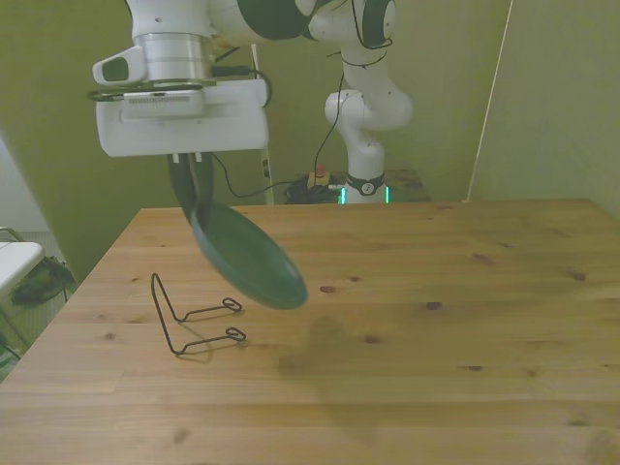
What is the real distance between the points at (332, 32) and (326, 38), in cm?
2.7
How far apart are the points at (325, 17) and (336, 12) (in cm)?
2.9
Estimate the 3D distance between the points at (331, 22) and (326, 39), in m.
0.047
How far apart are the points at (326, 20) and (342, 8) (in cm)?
4.3
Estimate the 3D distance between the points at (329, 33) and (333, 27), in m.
0.018
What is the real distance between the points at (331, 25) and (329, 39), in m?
0.037
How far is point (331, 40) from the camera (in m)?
0.802
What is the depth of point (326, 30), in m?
0.779
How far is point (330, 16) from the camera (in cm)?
75.4
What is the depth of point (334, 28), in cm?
76.7
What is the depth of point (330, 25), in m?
0.766
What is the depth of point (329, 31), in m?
0.778
